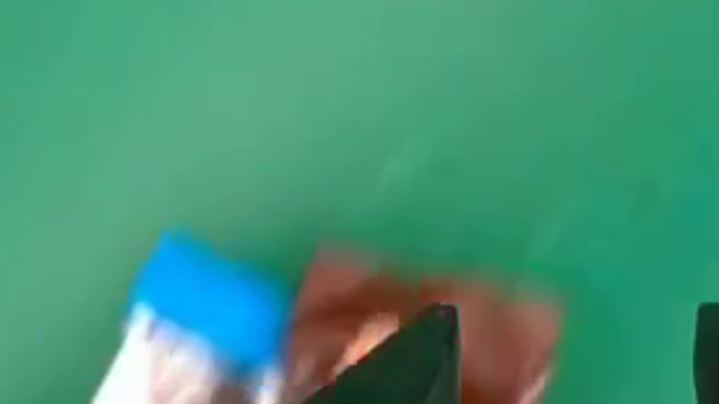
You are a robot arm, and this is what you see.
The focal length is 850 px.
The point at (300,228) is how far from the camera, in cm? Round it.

16 cm

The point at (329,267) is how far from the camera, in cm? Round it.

15 cm

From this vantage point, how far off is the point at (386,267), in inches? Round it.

6 in

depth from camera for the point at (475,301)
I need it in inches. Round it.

6 in

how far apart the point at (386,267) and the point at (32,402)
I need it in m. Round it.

0.06 m

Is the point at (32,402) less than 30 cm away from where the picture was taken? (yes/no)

Yes

